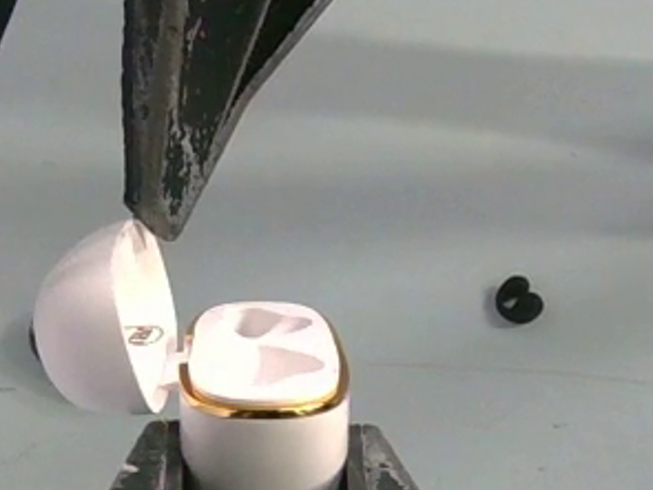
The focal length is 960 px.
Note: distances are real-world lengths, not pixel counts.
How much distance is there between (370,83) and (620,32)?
174 millimetres

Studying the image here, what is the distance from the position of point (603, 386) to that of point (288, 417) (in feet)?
1.328

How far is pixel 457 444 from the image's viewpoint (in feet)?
1.536

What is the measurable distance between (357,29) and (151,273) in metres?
0.529

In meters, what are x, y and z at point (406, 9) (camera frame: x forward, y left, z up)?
(0.661, -0.053, 0.157)

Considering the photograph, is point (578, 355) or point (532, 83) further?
point (532, 83)

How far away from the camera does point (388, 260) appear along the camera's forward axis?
1.754 ft

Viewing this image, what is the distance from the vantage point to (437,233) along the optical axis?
54.7 centimetres

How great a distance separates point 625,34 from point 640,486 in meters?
0.323

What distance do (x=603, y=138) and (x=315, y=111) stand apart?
17.6 cm

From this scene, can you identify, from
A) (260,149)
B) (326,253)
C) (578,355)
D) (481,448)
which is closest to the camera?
(481,448)

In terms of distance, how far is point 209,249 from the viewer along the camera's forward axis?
1.757 ft

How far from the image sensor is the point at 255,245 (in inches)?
21.23

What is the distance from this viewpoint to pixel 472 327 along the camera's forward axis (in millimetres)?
510

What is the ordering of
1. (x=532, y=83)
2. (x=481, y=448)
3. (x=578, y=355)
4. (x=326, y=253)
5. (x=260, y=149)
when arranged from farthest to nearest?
(x=532, y=83), (x=260, y=149), (x=326, y=253), (x=578, y=355), (x=481, y=448)

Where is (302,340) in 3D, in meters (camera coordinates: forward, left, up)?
(0.123, 0.003, -0.013)

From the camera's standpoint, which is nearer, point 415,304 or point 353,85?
point 415,304

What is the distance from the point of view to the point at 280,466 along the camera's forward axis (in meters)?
0.118

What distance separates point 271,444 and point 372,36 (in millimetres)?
553

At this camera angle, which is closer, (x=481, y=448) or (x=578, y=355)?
(x=481, y=448)

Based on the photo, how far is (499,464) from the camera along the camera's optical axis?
1.516 ft

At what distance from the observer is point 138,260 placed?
139mm

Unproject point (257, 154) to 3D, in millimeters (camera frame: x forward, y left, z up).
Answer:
(579, 42, 54)
